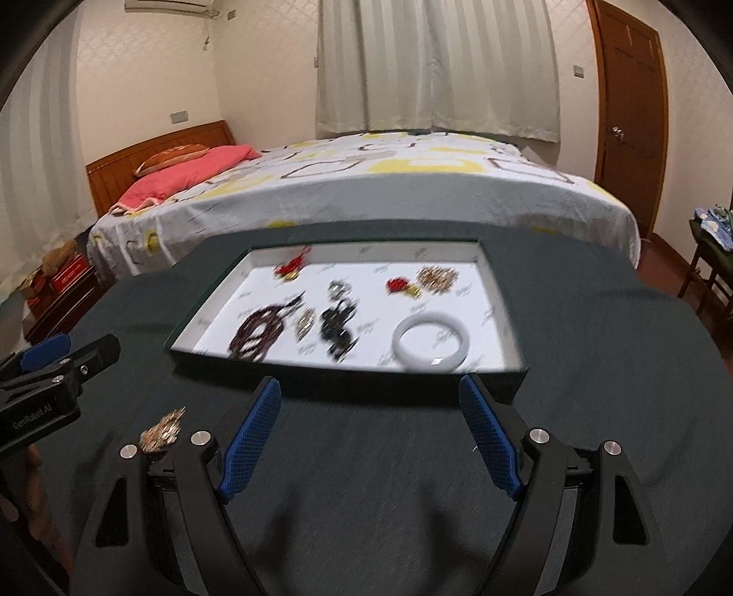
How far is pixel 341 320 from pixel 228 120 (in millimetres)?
2413

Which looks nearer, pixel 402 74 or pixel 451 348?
pixel 451 348

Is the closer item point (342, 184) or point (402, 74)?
point (342, 184)

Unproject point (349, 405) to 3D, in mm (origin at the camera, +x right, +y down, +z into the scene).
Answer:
(-16, 76, 207)

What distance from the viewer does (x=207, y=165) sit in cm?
114.7

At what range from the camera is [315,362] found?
24.4 centimetres

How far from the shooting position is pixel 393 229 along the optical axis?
493 millimetres

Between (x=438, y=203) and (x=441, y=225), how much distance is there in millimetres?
55

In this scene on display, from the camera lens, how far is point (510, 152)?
3.537 ft

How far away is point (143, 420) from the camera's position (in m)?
0.194

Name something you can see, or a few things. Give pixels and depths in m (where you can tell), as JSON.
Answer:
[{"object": "dark-covered bench", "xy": [367, 459], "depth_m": 0.172}, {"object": "dark red bead strand", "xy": [258, 334]}, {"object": "white bangle", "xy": [433, 344]}, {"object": "shallow white-lined box", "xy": [500, 321], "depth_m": 0.245}]

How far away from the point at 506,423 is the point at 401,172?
0.531 m

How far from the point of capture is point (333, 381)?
0.203 metres

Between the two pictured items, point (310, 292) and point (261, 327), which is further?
point (310, 292)

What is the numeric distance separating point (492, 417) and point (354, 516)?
0.399ft

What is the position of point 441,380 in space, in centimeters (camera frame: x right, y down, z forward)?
(4.9, 5.1, 18.5)

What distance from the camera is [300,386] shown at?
0.711ft

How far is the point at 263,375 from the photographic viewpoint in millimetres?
215
